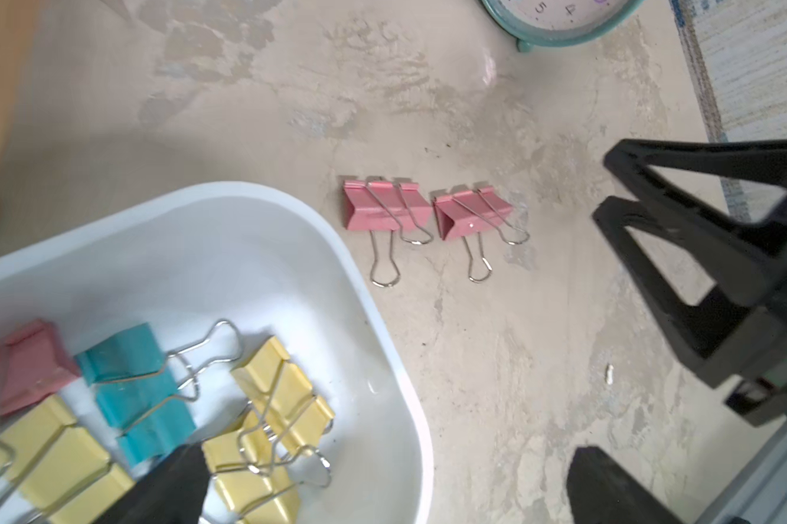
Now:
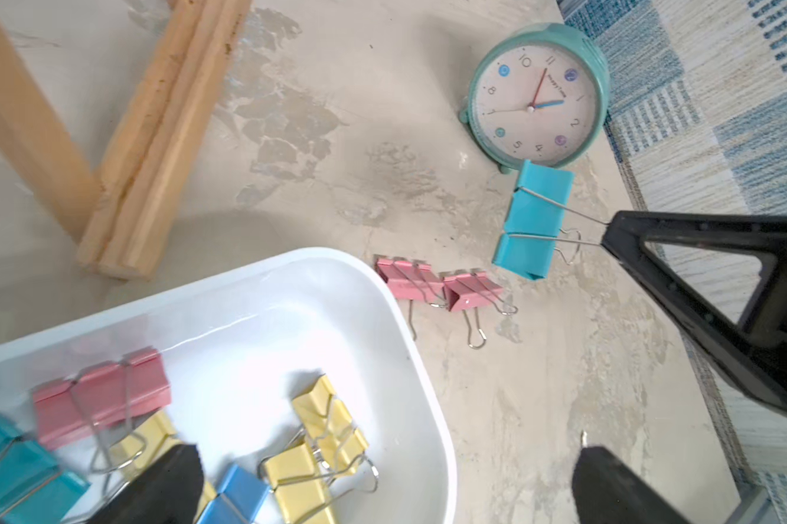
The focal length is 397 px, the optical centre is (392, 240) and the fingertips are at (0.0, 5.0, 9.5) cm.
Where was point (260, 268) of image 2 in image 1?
[136, 218]
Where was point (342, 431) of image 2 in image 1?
[294, 406]
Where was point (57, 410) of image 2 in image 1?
out of view
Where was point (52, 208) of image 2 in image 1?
out of view
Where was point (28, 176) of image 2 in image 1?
out of view
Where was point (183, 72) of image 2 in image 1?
out of view
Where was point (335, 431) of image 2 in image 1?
[283, 408]
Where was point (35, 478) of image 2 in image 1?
out of view
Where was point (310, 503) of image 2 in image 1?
[256, 492]
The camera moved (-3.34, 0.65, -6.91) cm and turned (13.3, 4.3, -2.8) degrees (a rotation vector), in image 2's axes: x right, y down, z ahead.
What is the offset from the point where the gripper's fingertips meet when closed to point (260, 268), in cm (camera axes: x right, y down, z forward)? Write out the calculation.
In image 1: (136, 218)
Lens distortion: small
With the camera's turn undone = (136, 218) rotated by (-13.3, -4.3, 2.8) degrees = (88, 298)
Disparity in x = 88 - 260 = -172 px
Pixels from centre = 88 - 392 = -304 px
Depth = (focal length · move right - pixels from centre · move ahead) / disparity = (397 · (-3.34) - (-304) · (-6.91)) / (-172) = (-1325.98 - 2100.64) / (-172) = -3426.62 / (-172) = 19.9 cm
Right of the camera = (x - centre x) · depth / focal length = (260 - 392) · 19.9 / 397 = -6.6 cm
Down from the camera = (y - centre y) · depth / focal length = (268 - 240) · 19.9 / 397 = 1.4 cm
Offset = (right, down, depth) - fingertips = (-6.6, 1.4, 19.9) - (0.0, 5.0, 9.5) = (-6.6, -3.6, 10.4) cm
If I closed now, would that point be between the fingertips? no
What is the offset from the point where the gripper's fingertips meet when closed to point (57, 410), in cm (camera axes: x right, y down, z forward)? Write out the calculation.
In image 1: out of view, so can't triangulate
Depth ≈ 17.3 cm
Right of the camera ≈ -14.6 cm
Down from the camera ≈ 7.0 cm
Offset = (right, down, depth) - fingertips = (-14.6, 7.0, 17.3) - (0.0, 5.0, 9.5) = (-14.6, 2.0, 7.8) cm
If I closed now, would that point be between the fingertips? no
